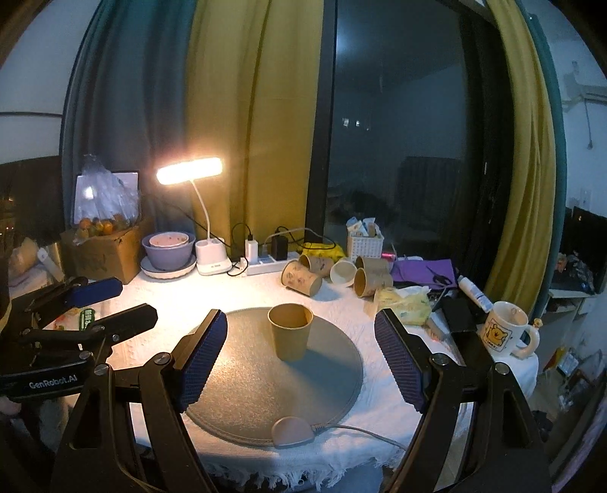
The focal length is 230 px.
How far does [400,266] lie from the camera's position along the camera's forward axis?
0.649 m

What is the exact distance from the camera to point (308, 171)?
0.645 meters

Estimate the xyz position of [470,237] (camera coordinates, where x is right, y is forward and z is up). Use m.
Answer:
(0.850, 0.940, 0.052)

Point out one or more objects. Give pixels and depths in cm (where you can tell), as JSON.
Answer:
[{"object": "mug", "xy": [505, 330]}, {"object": "cardboard box", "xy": [103, 254], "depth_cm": 44.4}, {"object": "lit desk lamp", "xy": [189, 171], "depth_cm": 46.5}, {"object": "mat", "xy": [273, 387], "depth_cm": 29.7}, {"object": "tissue pack", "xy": [404, 300], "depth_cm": 44.2}, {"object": "power strip", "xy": [266, 261], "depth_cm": 67.9}]

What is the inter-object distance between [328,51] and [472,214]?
0.971m

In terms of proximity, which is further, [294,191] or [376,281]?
[294,191]

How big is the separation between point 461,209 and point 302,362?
1.137 m

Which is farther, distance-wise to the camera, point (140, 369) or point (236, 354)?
point (236, 354)

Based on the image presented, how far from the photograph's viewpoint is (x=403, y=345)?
0.083 meters

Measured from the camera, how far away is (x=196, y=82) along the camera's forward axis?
1.521 ft

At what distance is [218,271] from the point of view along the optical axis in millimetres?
635

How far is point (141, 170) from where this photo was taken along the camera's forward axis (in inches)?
23.36

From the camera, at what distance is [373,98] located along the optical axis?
0.695 m

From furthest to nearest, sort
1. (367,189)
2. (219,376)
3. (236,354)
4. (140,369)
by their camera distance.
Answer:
1. (367,189)
2. (236,354)
3. (219,376)
4. (140,369)

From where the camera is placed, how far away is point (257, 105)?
1.784 ft

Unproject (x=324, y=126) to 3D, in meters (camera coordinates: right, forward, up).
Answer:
(0.075, 0.668, 0.386)

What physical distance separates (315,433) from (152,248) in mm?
563

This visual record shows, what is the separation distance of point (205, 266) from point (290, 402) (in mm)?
483
